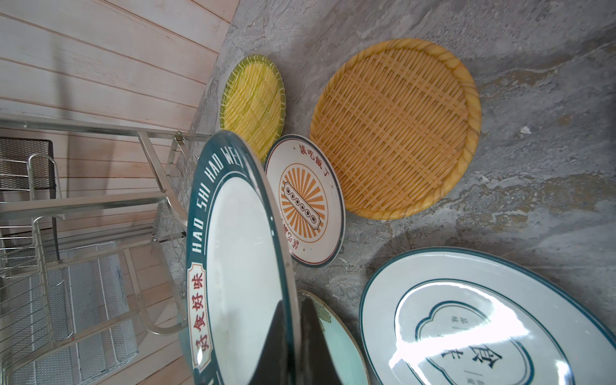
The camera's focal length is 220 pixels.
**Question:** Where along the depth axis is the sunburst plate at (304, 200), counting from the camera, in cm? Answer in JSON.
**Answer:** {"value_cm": 33}

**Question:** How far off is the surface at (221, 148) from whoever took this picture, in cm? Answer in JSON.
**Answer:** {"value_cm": 15}

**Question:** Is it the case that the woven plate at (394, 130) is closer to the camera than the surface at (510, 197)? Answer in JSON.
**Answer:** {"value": false}

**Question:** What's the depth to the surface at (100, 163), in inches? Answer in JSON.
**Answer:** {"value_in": 23}

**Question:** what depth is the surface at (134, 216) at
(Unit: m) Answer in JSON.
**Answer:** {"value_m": 0.80}

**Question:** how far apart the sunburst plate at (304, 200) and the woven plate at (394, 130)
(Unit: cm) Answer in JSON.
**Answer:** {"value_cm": 15}

